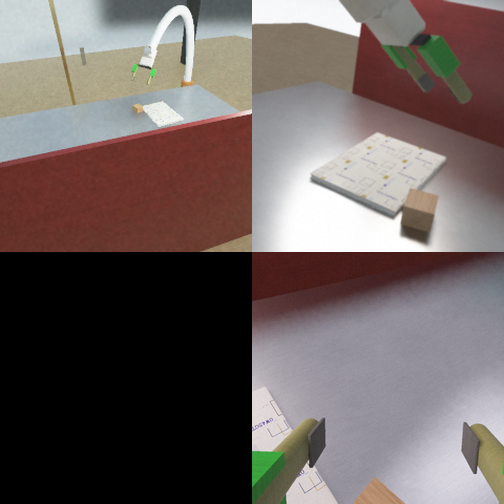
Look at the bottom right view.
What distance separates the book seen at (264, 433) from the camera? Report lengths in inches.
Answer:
The camera is 13.1 in from the book seen at (264, 433).
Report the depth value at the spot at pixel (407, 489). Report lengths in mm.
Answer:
That's 329 mm.
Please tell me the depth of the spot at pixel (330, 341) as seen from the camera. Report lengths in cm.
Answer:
44.7 cm, roughly.
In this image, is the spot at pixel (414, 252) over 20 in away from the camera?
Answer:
yes
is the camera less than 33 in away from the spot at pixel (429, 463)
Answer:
yes
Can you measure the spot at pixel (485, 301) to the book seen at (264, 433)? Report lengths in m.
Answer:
About 0.498 m, straight-line.
